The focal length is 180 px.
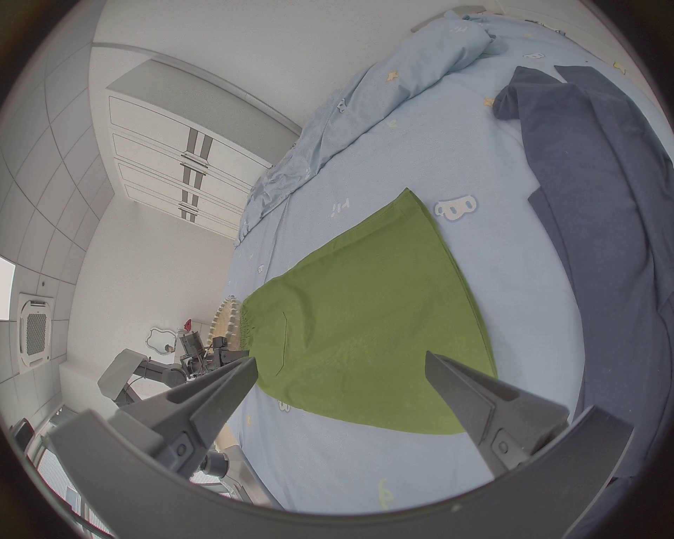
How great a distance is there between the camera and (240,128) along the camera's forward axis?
3.285 ft

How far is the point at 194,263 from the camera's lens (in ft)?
7.565

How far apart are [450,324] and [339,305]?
5.90 inches

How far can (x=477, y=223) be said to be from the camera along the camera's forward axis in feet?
0.532

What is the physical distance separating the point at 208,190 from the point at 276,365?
1800 mm

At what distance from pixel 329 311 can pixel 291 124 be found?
1674 millimetres

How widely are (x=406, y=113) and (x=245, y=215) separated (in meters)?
1.000

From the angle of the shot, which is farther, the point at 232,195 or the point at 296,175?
the point at 232,195

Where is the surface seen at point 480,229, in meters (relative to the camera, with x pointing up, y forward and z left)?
(0.043, 0.158, -0.151)

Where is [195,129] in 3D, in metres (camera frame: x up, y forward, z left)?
(0.929, 0.816, 0.931)

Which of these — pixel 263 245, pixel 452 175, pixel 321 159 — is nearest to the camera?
pixel 452 175

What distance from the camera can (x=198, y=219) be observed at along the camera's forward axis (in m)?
1.875

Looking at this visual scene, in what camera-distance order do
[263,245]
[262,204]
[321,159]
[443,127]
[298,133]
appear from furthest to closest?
[298,133] > [262,204] > [263,245] > [321,159] > [443,127]

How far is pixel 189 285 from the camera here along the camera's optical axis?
238.9cm

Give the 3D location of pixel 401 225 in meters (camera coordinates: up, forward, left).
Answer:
(0.058, 0.223, -0.084)

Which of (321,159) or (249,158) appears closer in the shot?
(321,159)

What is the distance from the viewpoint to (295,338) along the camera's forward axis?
0.299m

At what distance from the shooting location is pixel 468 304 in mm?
146

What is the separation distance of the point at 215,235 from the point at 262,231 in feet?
6.840

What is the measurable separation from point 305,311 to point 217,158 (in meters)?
1.450

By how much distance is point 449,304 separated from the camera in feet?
0.519

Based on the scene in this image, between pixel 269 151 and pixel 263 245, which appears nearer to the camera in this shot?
pixel 263 245

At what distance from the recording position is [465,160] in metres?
0.185
